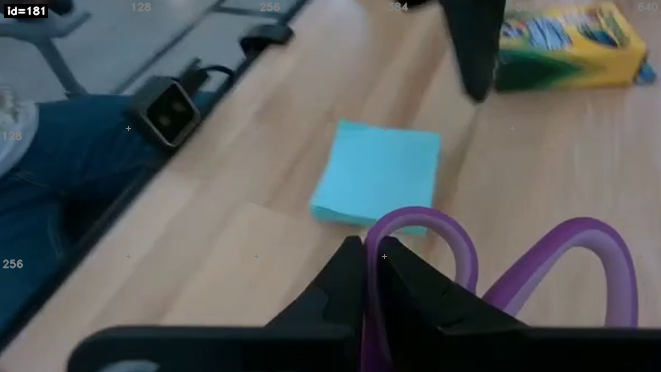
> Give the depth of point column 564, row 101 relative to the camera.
273 mm
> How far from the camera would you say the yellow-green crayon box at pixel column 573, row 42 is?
268 mm
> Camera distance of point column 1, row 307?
489 mm
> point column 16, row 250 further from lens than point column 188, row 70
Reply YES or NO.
YES
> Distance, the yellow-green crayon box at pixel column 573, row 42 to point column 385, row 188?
183 mm
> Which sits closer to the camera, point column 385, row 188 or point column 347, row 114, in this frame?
Point column 385, row 188
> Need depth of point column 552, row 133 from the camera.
258 mm
